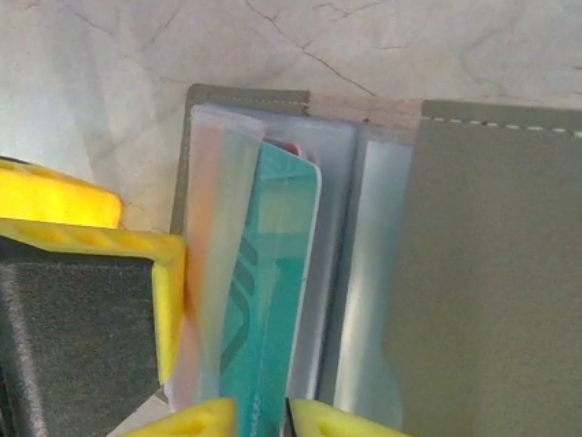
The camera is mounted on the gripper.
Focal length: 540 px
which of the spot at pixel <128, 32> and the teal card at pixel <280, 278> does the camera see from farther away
The spot at pixel <128, 32>.
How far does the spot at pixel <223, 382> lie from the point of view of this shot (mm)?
121mm.
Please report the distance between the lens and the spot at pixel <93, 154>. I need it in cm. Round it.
21cm.
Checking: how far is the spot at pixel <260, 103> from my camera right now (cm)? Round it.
15cm.
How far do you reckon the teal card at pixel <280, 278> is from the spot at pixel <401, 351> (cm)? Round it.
3cm.
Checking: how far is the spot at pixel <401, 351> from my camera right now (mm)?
109mm.
